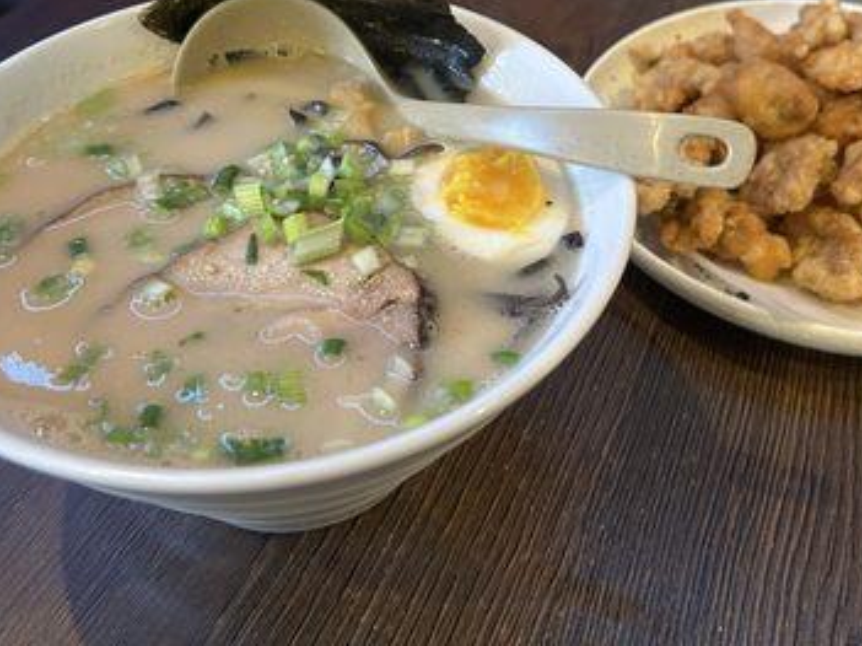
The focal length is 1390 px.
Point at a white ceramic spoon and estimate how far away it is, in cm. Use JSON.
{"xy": [467, 119], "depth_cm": 43.6}
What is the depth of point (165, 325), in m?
0.395
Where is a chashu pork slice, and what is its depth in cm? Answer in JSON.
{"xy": [310, 286], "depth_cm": 40.7}
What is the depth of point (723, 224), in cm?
48.3
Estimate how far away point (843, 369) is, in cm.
46.0
